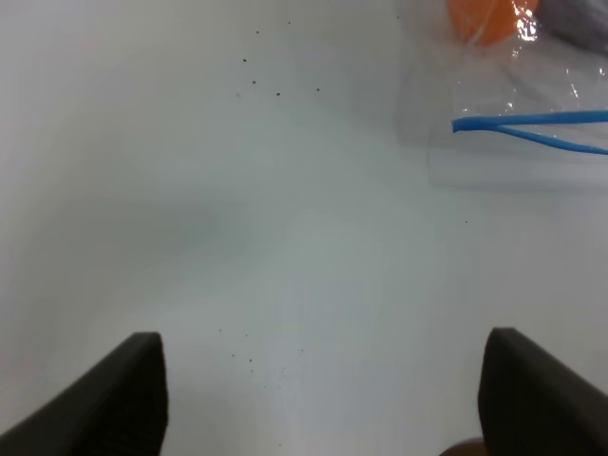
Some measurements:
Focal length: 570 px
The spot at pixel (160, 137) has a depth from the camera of 437 mm.
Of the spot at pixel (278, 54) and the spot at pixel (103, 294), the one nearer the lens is the spot at pixel (103, 294).
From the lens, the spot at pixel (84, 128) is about 438 mm away.
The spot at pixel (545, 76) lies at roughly 489 mm from the camera.
